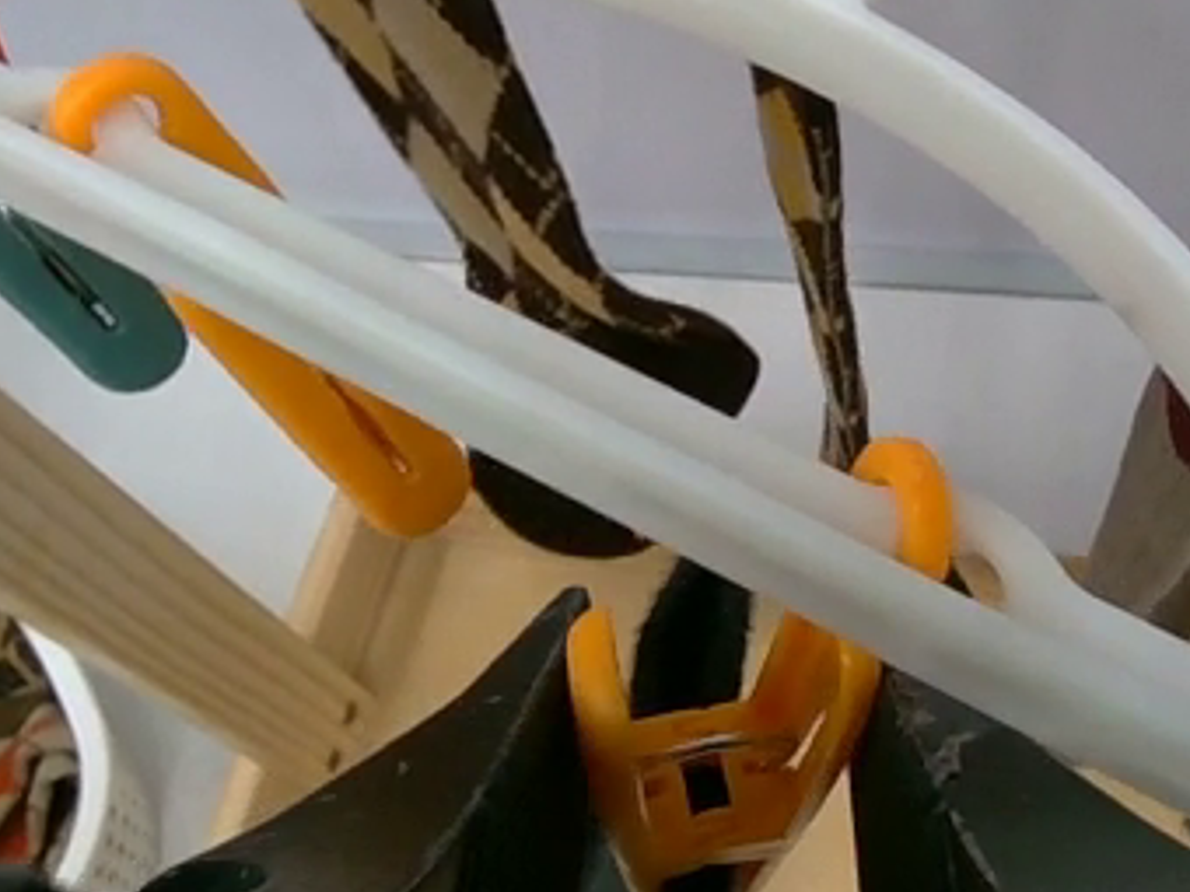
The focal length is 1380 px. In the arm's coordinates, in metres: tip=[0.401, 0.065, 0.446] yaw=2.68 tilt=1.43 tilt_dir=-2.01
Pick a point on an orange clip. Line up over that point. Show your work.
Orange clip: at (705, 785)
Spot straight below the gripper: (721, 613)
Error right in the image ≈ 0.002 m
Error up in the image ≈ -0.024 m
Image right, in the arm's axes = (cos(yaw), sin(yaw)) = (cos(2.68), sin(2.68)) = (-0.895, 0.445)
Image up, in the arm's axes = (-sin(yaw), cos(yaw)) = (-0.445, -0.895)
Move = error right × image right + error up × image up = 0.002 × (-0.895, 0.445) + (-0.024) × (-0.445, -0.895) = (0.009, 0.022) m
New position = tip + move = (0.401, 0.065) + (0.009, 0.022) = (0.410, 0.087) m
Distance to move = √(0.009² + 0.022²) = 0.024 m
Lined up to begin with (within 0.02 m)? 0.024 ≥ 0.02, so no
